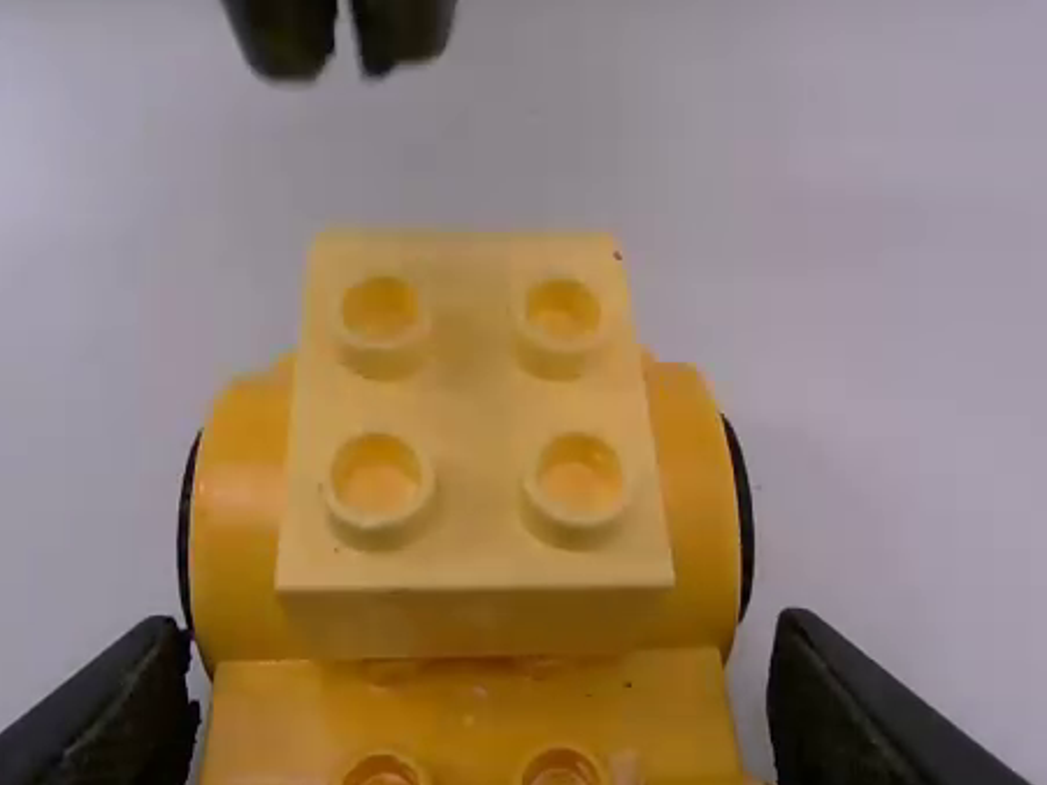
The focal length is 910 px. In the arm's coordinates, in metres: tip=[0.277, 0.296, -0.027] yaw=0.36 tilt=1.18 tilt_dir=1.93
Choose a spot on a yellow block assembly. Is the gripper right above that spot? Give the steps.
Yellow block assembly: at (474, 614)
Spot straight below the gripper: (483, 669)
Error right in the image ≈ -0.001 m
Error up in the image ≈ -0.002 m
Image right, in the arm's axes = (cos(yaw), sin(yaw)) = (cos(0.36), sin(0.36)) = (0.936, 0.352)
Image up, in the arm's axes = (-sin(yaw), cos(yaw)) = (-0.352, 0.936)
Move = error right * image right + error up * image up = -0.001 * (0.936, 0.352) + (-0.002) * (-0.352, 0.936) = (0.000, -0.002) m
New position = tip + move = (0.277, 0.296) + (0.000, -0.002) = (0.277, 0.294) m
Length of the move = sqrt(0.000^2 + (-0.002)^2) = 0.002 m
Lined up (within 0.02 m)? 0.002 < 0.02, so yes
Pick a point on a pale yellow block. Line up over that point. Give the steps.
Pale yellow block: at (474, 546)
Spot straight below the gripper: (483, 669)
Error right in the image ≈ -0.001 m
Error up in the image ≈ 0.001 m
Image right, in the arm's axes = (cos(yaw), sin(yaw)) = (cos(0.36), sin(0.36)) = (0.936, 0.352)
Image up, in the arm's axes = (-sin(yaw), cos(yaw)) = (-0.352, 0.936)
Move = error right * image right + error up * image up = -0.001 * (0.936, 0.352) + 0.001 * (-0.352, 0.936) = (-0.001, 0.001) m
New position = tip + move = (0.277, 0.296) + (-0.001, 0.001) = (0.276, 0.297) m
Length of the move = sqrt((-0.001)^2 + 0.001^2) = 0.001 m
Lined up already (within 0.02 m)? 0.001 < 0.02, so yes
